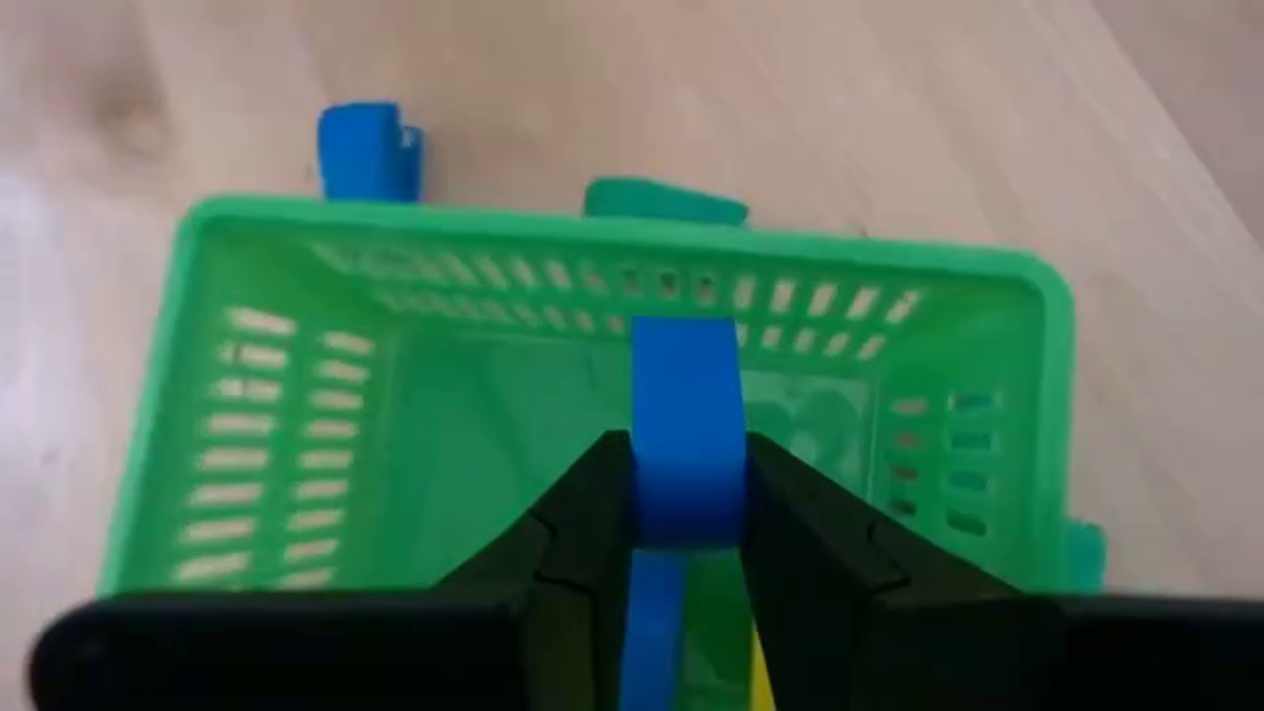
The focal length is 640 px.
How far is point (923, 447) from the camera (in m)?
0.13
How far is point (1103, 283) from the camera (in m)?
0.14
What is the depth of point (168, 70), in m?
0.19
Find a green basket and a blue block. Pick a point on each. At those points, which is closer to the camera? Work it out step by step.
Green basket: pixel (388, 384), depth: about 16.4 cm
Blue block: pixel (686, 376), depth: about 9.8 cm
Comparison: 9.8 < 16.4
Closer to the camera: blue block
